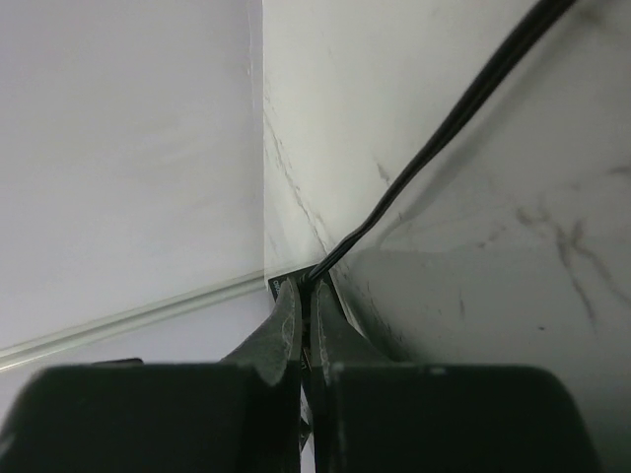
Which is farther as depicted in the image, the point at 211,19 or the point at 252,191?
the point at 252,191

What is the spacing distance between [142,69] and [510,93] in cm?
17.6

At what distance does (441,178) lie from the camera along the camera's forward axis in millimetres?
64

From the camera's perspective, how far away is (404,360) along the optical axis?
0.11 meters

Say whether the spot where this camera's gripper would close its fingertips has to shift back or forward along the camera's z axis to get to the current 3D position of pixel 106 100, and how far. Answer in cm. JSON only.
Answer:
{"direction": "forward", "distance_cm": 3.5}

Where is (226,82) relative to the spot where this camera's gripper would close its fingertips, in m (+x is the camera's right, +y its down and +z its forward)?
(-0.045, -0.103, 0.055)

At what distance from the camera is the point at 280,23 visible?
12.8 cm

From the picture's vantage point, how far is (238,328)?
2.209ft

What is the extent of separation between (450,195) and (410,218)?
1.6 cm

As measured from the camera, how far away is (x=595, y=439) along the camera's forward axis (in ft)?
0.16

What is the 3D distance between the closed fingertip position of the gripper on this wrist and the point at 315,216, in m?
0.03

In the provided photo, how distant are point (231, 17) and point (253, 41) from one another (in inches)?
0.57

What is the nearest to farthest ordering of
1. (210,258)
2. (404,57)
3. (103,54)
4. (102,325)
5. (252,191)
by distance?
(404,57) → (103,54) → (252,191) → (210,258) → (102,325)

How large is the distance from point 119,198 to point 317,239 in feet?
0.59

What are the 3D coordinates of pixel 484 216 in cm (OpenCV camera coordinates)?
(2.5, -0.3, 5.6)

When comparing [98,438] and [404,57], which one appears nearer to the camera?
[98,438]

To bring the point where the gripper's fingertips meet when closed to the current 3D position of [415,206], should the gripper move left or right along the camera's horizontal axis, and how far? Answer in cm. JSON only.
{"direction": "right", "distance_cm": 2.2}

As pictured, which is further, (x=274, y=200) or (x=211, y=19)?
(x=274, y=200)

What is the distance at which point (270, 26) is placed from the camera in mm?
140

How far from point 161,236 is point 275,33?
28.0 cm

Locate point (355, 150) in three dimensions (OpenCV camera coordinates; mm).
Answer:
(10, -22, 96)

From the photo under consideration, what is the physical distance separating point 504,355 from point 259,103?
0.616 feet

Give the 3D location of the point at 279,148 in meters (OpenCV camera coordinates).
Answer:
(-0.017, -0.044, 0.191)

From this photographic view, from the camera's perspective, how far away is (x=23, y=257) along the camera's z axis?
0.995 ft

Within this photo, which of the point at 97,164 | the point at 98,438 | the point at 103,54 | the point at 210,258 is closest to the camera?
the point at 98,438

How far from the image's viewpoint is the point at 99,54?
0.523 feet

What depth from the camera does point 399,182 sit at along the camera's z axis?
2.91 inches
